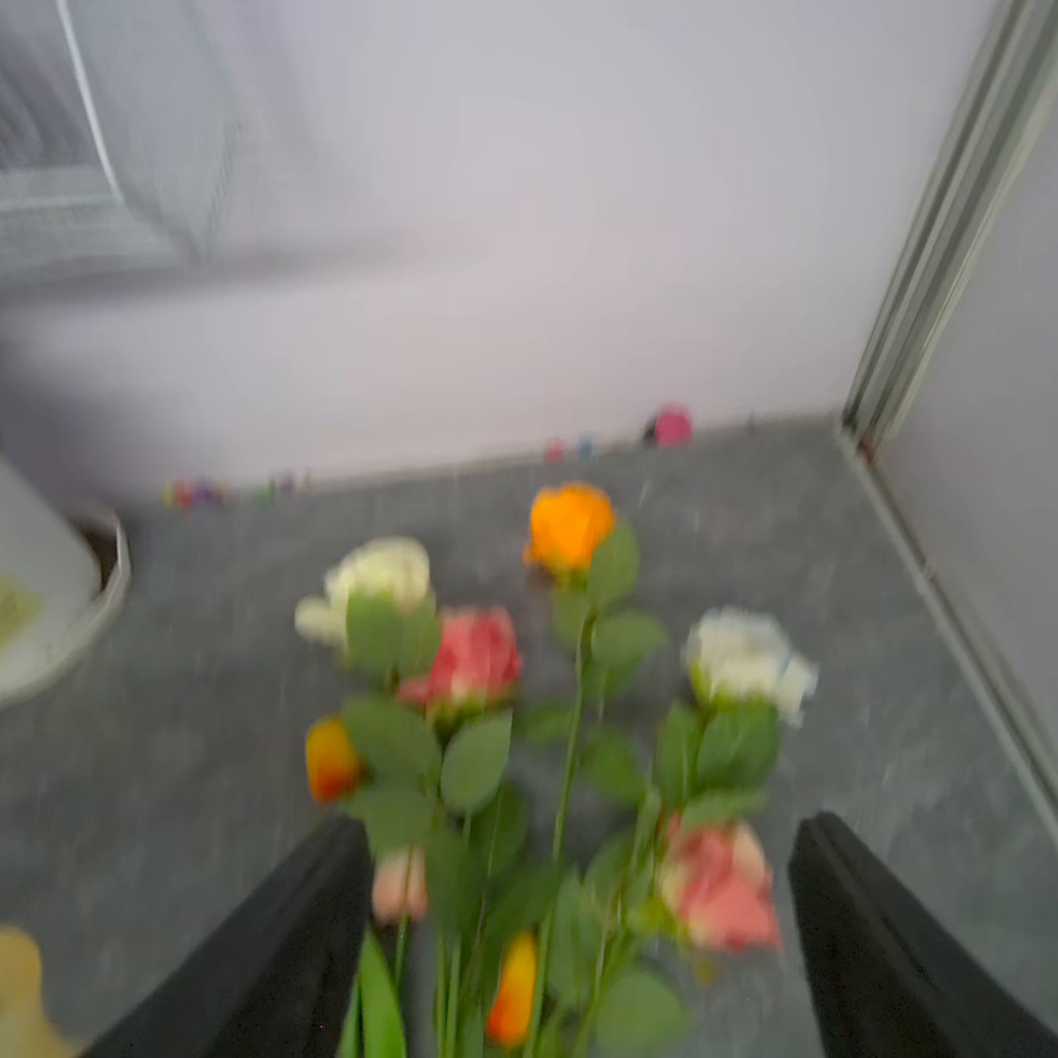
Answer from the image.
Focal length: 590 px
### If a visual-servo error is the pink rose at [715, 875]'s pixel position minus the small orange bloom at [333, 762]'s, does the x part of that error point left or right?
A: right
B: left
A

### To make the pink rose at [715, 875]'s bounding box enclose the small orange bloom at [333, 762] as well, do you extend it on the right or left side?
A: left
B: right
A

